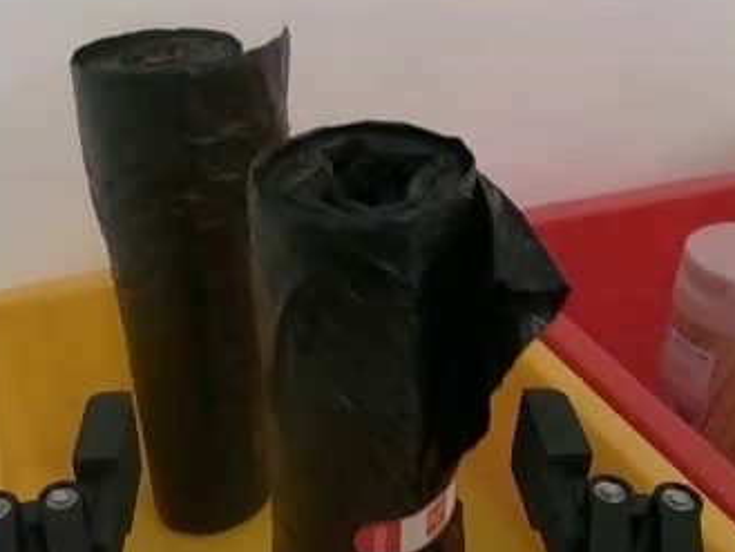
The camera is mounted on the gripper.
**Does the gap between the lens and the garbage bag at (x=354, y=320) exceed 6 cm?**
Yep.

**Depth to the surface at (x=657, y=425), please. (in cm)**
Roughly 25.6 cm.

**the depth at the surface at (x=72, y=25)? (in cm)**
Roughly 30.8 cm.

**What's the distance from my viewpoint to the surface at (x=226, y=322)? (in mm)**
Roughly 265 mm.

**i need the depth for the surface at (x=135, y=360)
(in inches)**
Roughly 10.9 in.

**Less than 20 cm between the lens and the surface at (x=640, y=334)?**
Nope.

